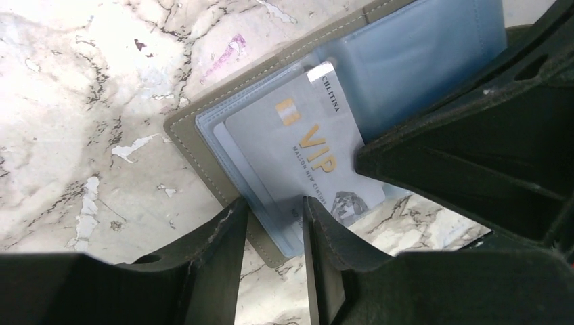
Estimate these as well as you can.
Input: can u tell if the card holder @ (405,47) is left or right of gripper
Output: Right
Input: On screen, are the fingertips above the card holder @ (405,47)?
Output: No
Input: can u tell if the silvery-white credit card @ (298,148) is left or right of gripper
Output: Right
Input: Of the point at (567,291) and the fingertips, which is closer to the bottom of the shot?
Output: The point at (567,291)
